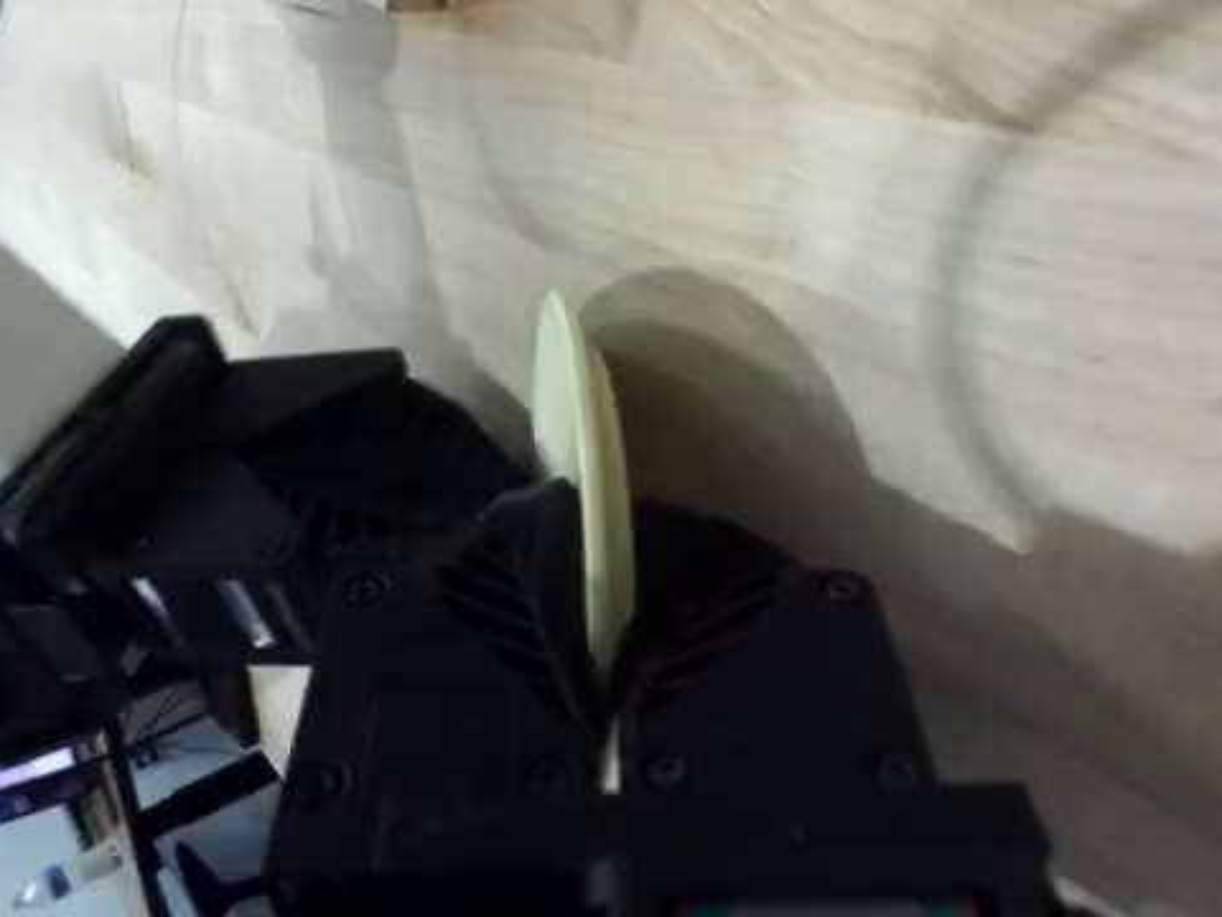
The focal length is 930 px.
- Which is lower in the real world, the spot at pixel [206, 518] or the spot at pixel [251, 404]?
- The spot at pixel [251, 404]
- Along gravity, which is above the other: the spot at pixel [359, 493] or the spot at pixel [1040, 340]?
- The spot at pixel [359, 493]
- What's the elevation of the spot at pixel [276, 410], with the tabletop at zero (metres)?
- Roughly 0.056 metres
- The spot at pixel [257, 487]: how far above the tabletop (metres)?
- Roughly 0.072 metres
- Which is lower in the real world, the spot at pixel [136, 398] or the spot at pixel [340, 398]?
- The spot at pixel [340, 398]
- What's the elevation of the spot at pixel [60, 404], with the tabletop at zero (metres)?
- Roughly 0.102 metres
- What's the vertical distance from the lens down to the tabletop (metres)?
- Roughly 0.145 metres
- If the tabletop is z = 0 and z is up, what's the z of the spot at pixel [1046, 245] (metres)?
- Roughly 0.000 metres
